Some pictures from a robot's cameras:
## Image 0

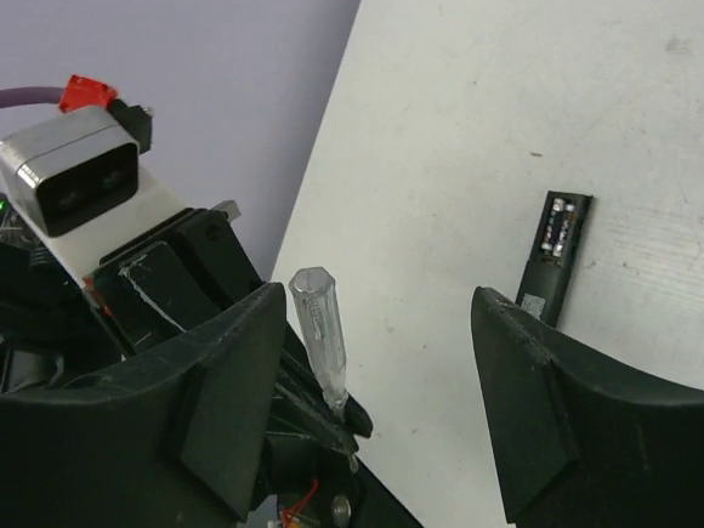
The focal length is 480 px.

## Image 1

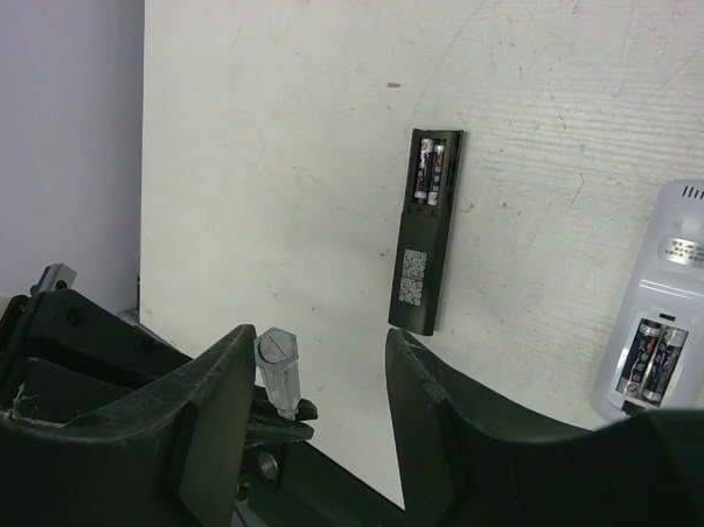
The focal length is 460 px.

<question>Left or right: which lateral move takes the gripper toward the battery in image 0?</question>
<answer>right</answer>
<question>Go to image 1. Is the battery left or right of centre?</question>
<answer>right</answer>
